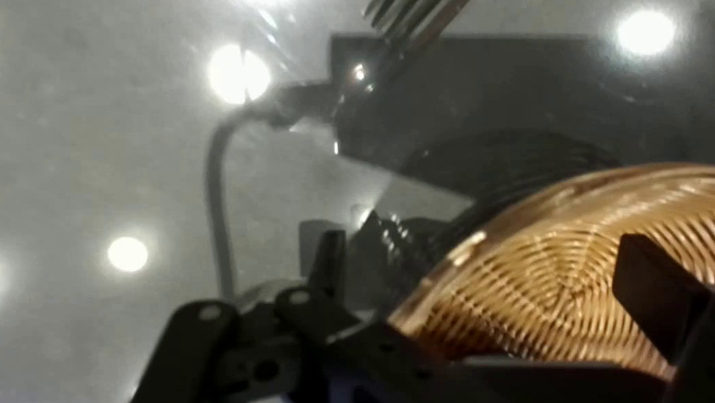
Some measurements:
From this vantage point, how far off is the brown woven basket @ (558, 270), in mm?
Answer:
Approx. 206 mm.
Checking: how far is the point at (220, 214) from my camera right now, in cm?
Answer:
Approx. 20.9 cm.
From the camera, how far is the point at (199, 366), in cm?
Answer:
Approx. 9.3 cm.
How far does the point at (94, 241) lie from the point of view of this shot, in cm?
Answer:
Approx. 21.3 cm.
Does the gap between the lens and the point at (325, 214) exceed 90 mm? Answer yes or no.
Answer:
Yes.
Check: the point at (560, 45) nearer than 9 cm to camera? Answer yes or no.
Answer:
No.
